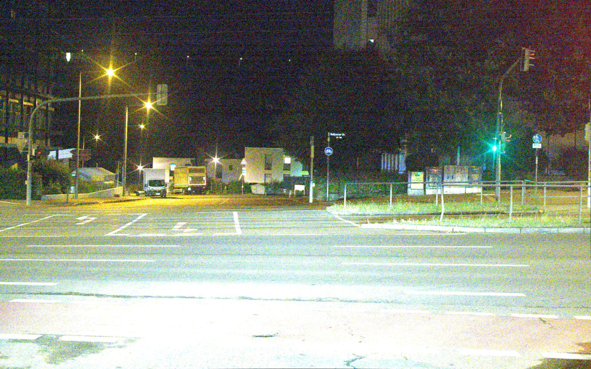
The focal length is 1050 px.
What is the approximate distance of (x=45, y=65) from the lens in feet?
244

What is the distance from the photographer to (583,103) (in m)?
53.9

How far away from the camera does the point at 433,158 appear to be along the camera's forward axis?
6125 cm

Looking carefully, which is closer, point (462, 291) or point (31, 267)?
point (462, 291)

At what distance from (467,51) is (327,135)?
9818 mm

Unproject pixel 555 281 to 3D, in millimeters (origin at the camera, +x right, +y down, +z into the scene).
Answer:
(3759, 1445, 15157)

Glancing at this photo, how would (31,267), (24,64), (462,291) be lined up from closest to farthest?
(462,291) → (31,267) → (24,64)

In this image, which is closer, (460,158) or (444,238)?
(444,238)

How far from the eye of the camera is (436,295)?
525 inches

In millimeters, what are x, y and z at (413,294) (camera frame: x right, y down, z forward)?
(1519, 1437, 13381)

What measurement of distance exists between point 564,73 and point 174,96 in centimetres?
1951

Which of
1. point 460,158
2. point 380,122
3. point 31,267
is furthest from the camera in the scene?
point 460,158

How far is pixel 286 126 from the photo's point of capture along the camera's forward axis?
77406 mm

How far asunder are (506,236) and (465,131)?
94.5 ft

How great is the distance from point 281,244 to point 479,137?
3222 cm

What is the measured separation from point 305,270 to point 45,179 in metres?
44.1

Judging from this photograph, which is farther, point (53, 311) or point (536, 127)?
point (536, 127)

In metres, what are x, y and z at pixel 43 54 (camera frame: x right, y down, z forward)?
(-18.05, -9.06, 76.10)

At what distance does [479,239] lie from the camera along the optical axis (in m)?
21.9

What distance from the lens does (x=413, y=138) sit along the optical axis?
207 ft

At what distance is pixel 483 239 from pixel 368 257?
14.7ft

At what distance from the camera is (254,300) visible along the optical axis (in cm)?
1248

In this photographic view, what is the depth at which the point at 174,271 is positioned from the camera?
618 inches
